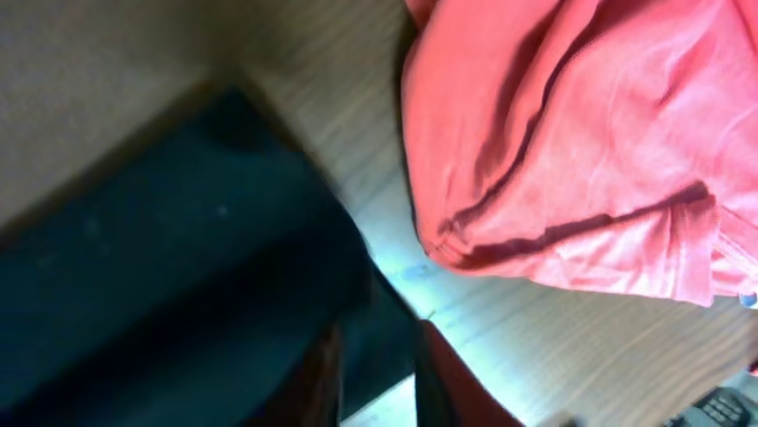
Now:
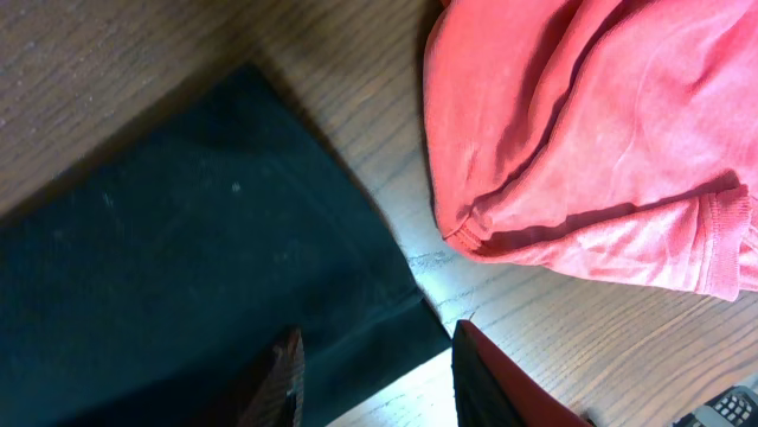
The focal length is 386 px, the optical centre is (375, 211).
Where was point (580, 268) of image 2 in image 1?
[561, 279]
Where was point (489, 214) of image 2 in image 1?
[470, 228]
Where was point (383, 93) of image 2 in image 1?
[363, 113]
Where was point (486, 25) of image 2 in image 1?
[460, 49]
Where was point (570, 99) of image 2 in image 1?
[543, 117]
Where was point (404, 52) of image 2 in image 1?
[382, 75]
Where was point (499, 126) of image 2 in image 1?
[476, 143]
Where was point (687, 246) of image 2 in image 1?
[661, 254]
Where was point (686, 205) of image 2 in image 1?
[659, 215]
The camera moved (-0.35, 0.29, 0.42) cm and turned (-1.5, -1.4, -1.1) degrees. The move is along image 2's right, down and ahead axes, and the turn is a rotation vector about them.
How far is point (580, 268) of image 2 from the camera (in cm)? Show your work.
Same point in image 1: (561, 279)
Lens distortion: small
Corrected for the turn = (561, 279) rotated by (1.5, 1.4, 1.1) degrees = (571, 273)
Parallax in x = 571 - 580 = -9 px, too small to triangulate
Depth ≈ 20.6 cm
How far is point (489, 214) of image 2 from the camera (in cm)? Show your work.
Same point in image 1: (470, 228)
Lens distortion: small
Corrected for the turn = (470, 228) rotated by (1.5, 1.4, 1.1) degrees = (480, 220)
Parallax in x = 480 - 489 = -9 px, too small to triangulate
Depth ≈ 18.1 cm
